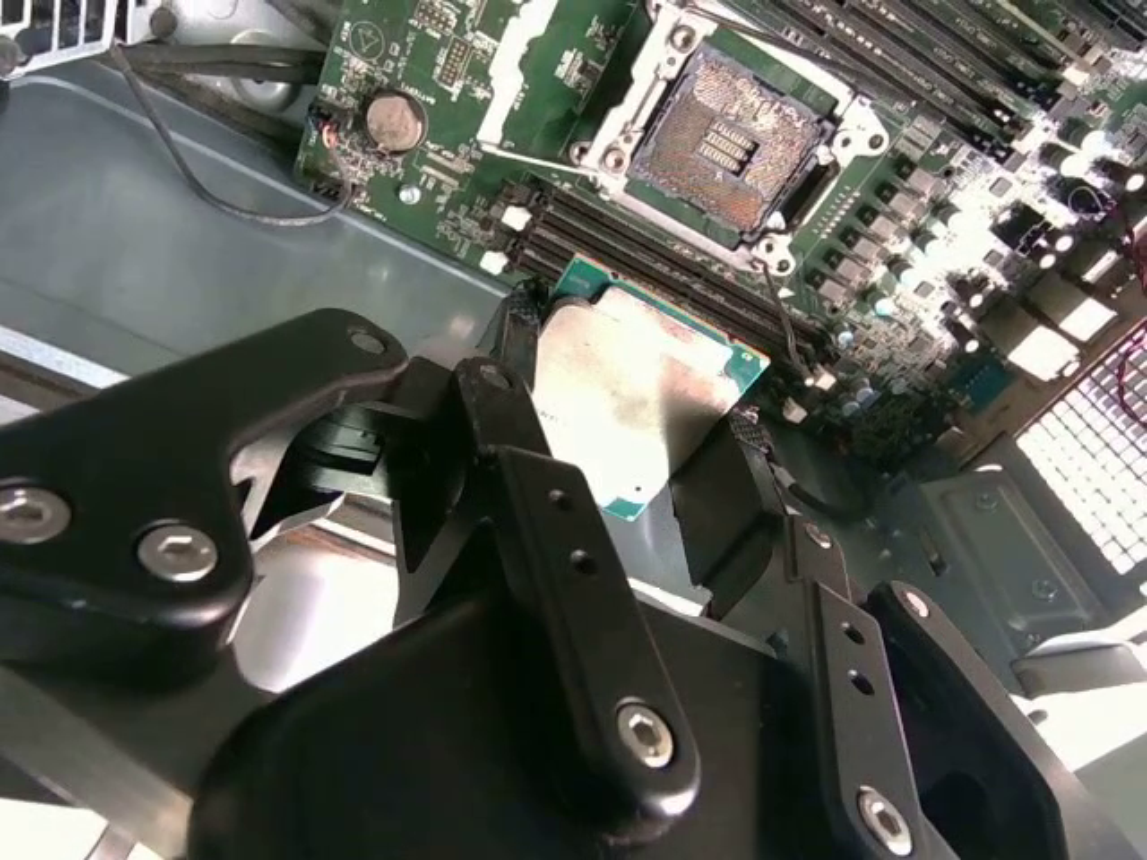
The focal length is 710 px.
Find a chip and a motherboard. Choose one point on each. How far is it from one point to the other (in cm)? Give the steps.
Chip: at (730, 144), depth ≈ 26.3 cm
Motherboard: at (886, 192), depth ≈ 27.1 cm
Difference in the image plane ≈ 6.4 cm
Depth difference = 27.1 − 26.3 = 0.8 cm
Distance = √(difference in the image plane² + depth difference²) = √(6.4² + 0.8²) = 6.4 cm
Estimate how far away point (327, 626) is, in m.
0.407
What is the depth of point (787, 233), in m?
0.279
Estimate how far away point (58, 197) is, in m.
0.204
